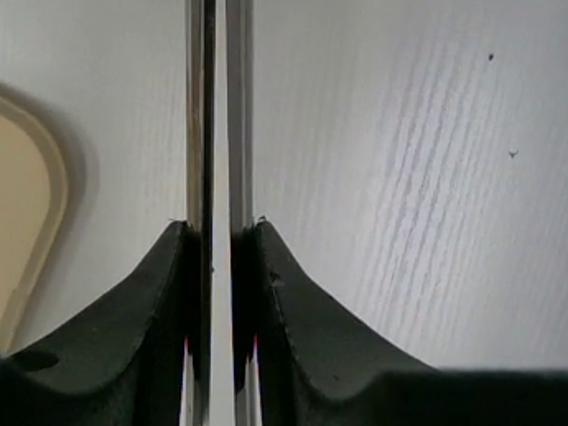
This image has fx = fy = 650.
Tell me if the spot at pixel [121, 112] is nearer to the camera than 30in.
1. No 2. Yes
2. Yes
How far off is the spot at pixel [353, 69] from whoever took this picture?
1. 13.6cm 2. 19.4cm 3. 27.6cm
3. 27.6cm
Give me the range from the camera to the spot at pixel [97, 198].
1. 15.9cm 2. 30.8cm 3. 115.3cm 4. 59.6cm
2. 30.8cm
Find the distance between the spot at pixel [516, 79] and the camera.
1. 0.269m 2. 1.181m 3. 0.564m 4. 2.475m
1. 0.269m
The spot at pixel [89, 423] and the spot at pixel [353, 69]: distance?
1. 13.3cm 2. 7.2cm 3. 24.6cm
3. 24.6cm
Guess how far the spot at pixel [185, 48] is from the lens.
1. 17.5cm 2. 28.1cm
2. 28.1cm
